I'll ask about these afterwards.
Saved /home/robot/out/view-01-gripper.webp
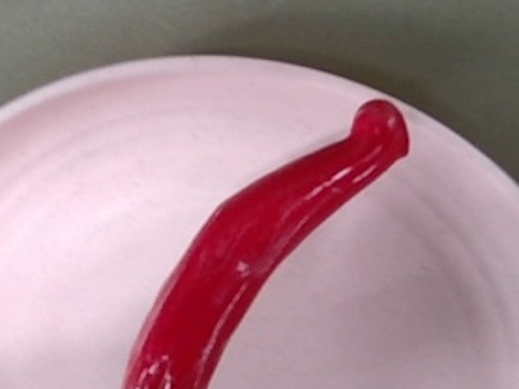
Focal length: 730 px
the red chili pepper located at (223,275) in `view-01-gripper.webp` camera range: 14.3 centimetres
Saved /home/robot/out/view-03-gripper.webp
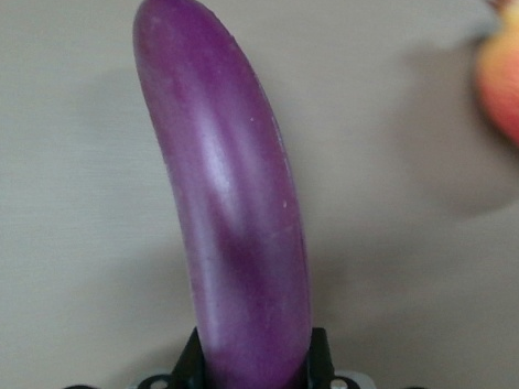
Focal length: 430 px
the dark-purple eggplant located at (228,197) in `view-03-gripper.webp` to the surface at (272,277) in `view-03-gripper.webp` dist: 2.5 centimetres
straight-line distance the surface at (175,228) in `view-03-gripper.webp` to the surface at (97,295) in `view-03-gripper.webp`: 4.2 centimetres
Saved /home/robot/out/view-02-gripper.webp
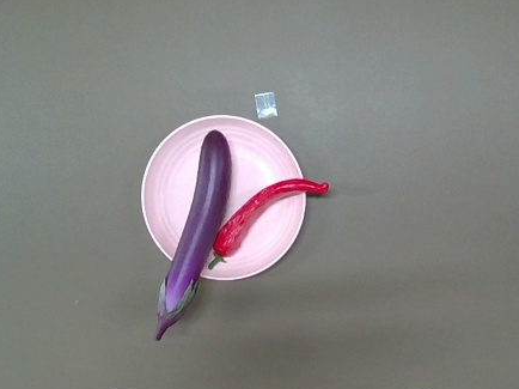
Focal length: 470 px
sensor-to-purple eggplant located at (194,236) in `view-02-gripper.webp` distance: 53.8 centimetres
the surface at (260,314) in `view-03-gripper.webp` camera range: 11.5 centimetres
